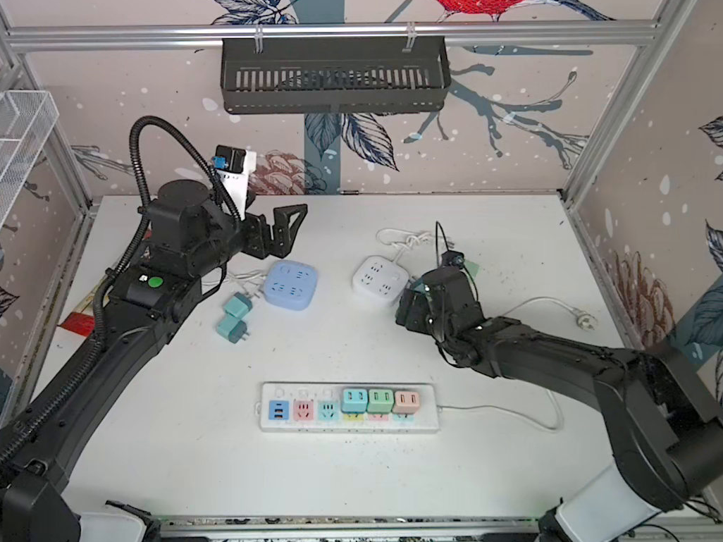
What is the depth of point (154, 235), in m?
0.571
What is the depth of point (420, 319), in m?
0.863
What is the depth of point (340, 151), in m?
1.191
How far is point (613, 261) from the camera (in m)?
1.110
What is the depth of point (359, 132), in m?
1.155
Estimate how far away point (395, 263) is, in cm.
108.3
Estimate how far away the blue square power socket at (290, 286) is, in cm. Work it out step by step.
Actual span ≈ 10.9 cm
Edge pixels: (264, 282), (317, 289)
Apparent span = √((317 - 264)² + (289 - 282)²) = 53 px
Focal length ≈ 510 px
Depth = focal length · actual span / apparent span = 510 · 10.9 / 53 = 104.9 cm
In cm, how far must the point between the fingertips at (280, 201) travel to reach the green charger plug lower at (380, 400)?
36.5
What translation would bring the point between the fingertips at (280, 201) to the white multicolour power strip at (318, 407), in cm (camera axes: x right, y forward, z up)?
6.0, 12.1, -34.3
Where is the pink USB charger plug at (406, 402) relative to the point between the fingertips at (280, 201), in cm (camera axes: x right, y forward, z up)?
20.3, 7.9, -32.2
